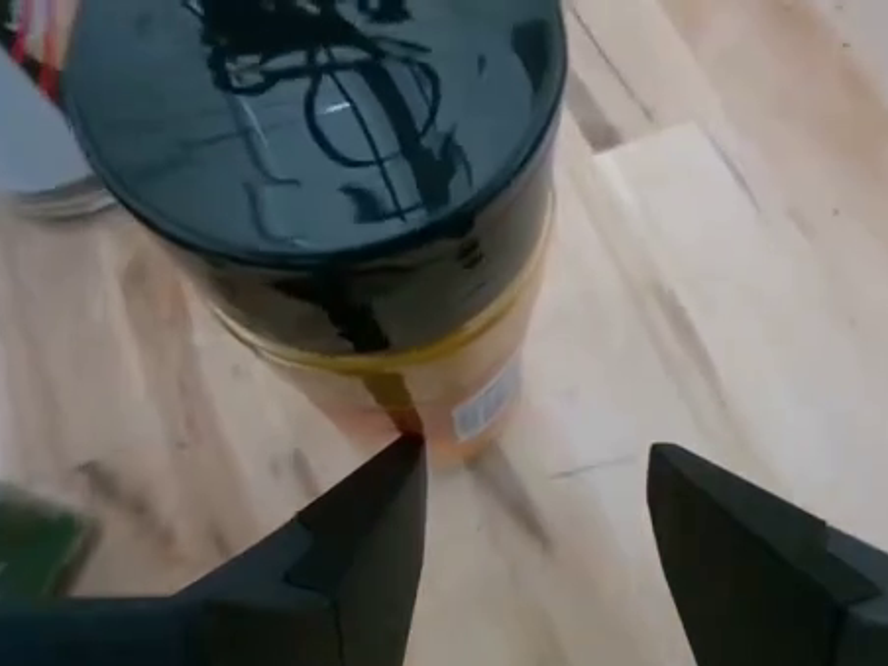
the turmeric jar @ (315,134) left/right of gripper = left
